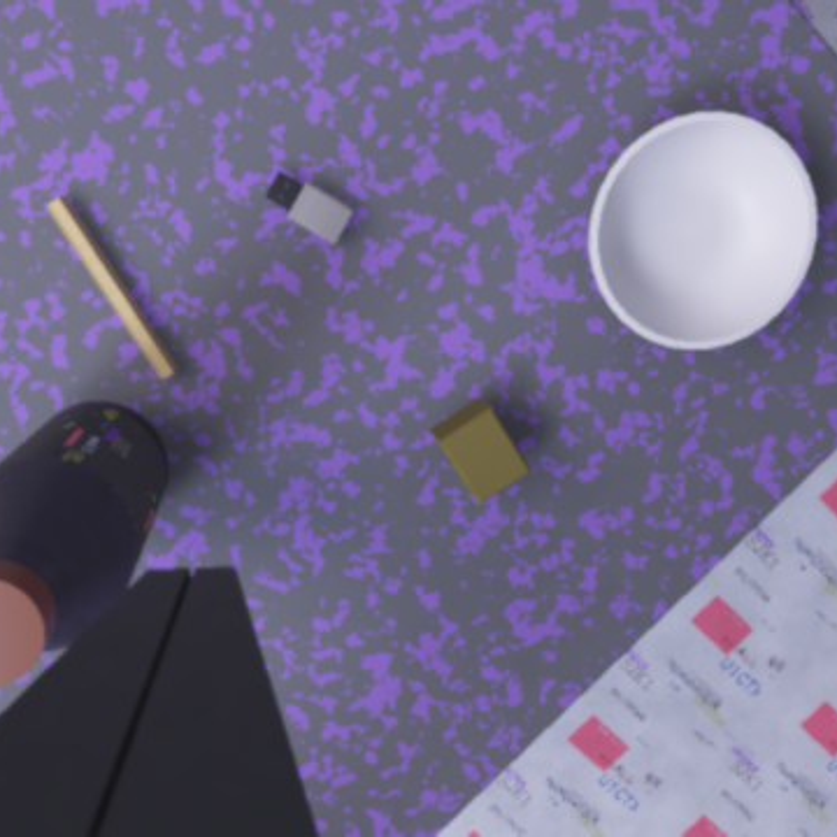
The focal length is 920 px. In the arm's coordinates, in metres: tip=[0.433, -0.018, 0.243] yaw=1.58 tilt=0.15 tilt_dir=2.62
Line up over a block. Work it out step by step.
Block: pixel (480, 449)
Spot straight below the gripper: (242, 351)
Offset right in the image ≈ 0.098 m
Offset up in the image ≈ -0.042 m
Image right, in the arm's axes = (cos(yaw), sin(yaw)) = (cos(1.58), sin(1.58)) = (-0.009, 1.000)
Image up, in the arm's axes = (-sin(yaw), cos(yaw)) = (-1.000, -0.009)
Move = offset right × image right + offset up × image up = 0.098 × (-0.009, 1.000) + (-0.042) × (-1.000, -0.009) = (0.041, 0.098) m
Target = tip + move = (0.433, -0.018) + (0.041, 0.098) = (0.474, 0.080) m
Distance to move = √(0.041² + 0.098²) = 0.106 m
Lined up before moving (within 0.02 m)? 0.106 ≥ 0.02, so no
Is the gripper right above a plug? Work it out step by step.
Plug: pixel (310, 205)
Spot straight below the gripper: (242, 351)
Offset right in the image ≈ 0.032 m
Offset up in the image ≈ 0.060 m
Image right, in the arm's axes = (cos(yaw), sin(yaw)) = (cos(1.58), sin(1.58)) = (-0.009, 1.000)
Image up, in the arm's axes = (-sin(yaw), cos(yaw)) = (-1.000, -0.009)
Move = offset right × image right + offset up × image up = 0.032 × (-0.009, 1.000) + 0.060 × (-1.000, -0.009) = (-0.060, 0.031) m
Target = tip + move = (0.433, -0.018) + (-0.060, 0.031) = (0.373, 0.013) m
Distance to move = √((-0.060)² + 0.031²) = 0.068 m
Lined up (within 0.02 m)? 0.068 ≥ 0.02, so no
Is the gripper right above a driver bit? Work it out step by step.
Driver bit: pixel (112, 287)
Spot straight below the gripper: (242, 351)
Offset right in the image ≈ -0.051 m
Offset up in the image ≈ 0.029 m
Image right, in the arm's axes = (cos(yaw), sin(yaw)) = (cos(1.58), sin(1.58)) = (-0.009, 1.000)
Image up, in the arm's axes = (-sin(yaw), cos(yaw)) = (-1.000, -0.009)
Move = offset right × image right + offset up × image up = -0.051 × (-0.009, 1.000) + 0.029 × (-1.000, -0.009) = (-0.029, -0.051) m
Target = tip + move = (0.433, -0.018) + (-0.029, -0.051) = (0.404, -0.069) m
Distance to move = √((-0.029)² + (-0.051)²) = 0.059 m
Lined up (within 0.02 m)? 0.059 ≥ 0.02, so no
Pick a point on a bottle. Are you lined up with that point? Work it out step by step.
Bottle: pixel (45, 542)
Spot straight below the gripper: (242, 351)
Offset right in the image ≈ -0.053 m
Offset up in the image ≈ -0.034 m
Image right, in the arm's axes = (cos(yaw), sin(yaw)) = (cos(1.58), sin(1.58)) = (-0.009, 1.000)
Image up, in the arm's axes = (-sin(yaw), cos(yaw)) = (-1.000, -0.009)
Move = offset right × image right + offset up × image up = -0.053 × (-0.009, 1.000) + (-0.034) × (-1.000, -0.009) = (0.034, -0.053) m
Target = tip + move = (0.433, -0.018) + (0.034, -0.053) = (0.467, -0.071) m
Distance to move = √(0.034² + (-0.053)²) = 0.063 m
Lined up (within 0.02 m)? 0.063 ≥ 0.02, so no
